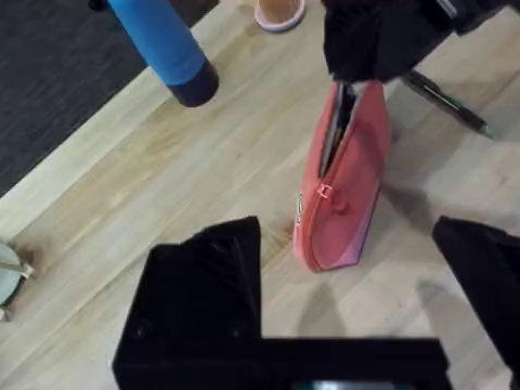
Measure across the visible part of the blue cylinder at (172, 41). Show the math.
True size ≈ 6.9 cm
Edges: (145, 59), (189, 30)
Size in the image = √((189 - 145)² + (59 - 30)²) = 53 px
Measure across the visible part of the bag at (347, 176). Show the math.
True size ≈ 8.7 cm
Edges: (305, 167), (379, 184)
Size in the image = √((379 - 305)² + (184 - 167)²) = 76 px
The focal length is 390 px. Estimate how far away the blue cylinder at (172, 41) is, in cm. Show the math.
Depth = focal length · true size / size in the image = 390 · 6.9 / 53 = 50.8 cm
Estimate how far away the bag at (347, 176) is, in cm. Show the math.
Depth = focal length · true size / size in the image = 390 · 8.7 / 76 = 44.6 cm
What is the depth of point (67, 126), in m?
1.904
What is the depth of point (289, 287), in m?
0.468
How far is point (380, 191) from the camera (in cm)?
47.9
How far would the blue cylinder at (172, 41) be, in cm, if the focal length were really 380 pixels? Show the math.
Depth = focal length · true size / size in the image = 380 · 6.9 / 53 = 49.5 cm
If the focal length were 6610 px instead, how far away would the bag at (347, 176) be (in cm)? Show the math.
Depth = focal length · true size / size in the image = 6610 · 8.7 / 76 = 756.7 cm
